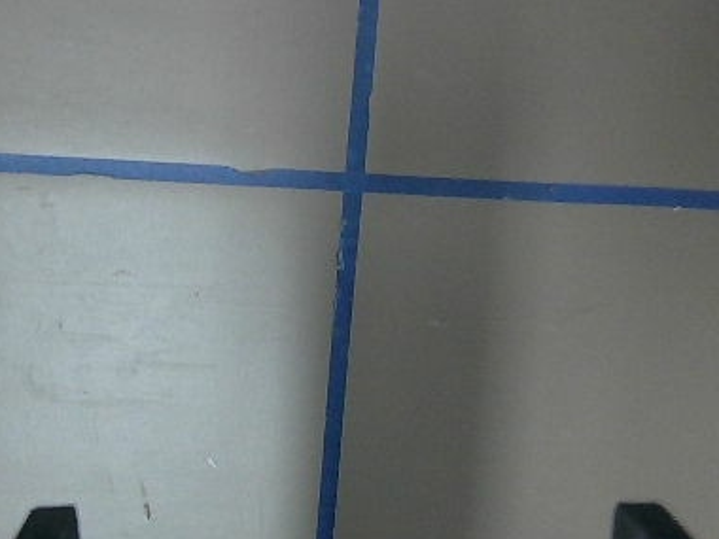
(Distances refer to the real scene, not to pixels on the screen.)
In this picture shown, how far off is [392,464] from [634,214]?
184mm

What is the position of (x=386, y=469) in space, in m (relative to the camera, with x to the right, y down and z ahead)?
(0.015, 0.111, 0.484)

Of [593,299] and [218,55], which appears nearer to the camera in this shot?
[218,55]

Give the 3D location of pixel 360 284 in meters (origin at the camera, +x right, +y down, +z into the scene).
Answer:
(0.000, 0.008, 0.470)

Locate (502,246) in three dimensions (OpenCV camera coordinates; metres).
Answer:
(0.075, -0.012, 0.474)

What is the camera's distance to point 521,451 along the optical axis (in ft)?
1.60

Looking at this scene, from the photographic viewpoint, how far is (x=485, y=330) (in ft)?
1.57

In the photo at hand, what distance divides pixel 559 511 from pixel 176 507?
0.697 feet

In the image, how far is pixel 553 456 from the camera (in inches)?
19.30

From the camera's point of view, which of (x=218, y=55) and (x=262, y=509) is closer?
(x=218, y=55)

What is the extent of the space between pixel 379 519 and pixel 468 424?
2.87 inches

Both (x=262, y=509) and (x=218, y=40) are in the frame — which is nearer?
(x=218, y=40)

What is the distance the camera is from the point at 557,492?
0.49 meters

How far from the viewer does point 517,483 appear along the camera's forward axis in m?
0.49

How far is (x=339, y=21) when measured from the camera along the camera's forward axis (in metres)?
0.45

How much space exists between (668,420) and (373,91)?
23.8cm

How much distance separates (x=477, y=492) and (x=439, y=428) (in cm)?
4.3

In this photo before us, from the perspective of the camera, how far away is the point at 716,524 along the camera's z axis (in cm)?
50.2

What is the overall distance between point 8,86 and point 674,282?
362 mm

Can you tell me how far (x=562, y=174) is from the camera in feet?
1.55

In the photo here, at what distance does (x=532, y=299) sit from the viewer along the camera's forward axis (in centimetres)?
47.9
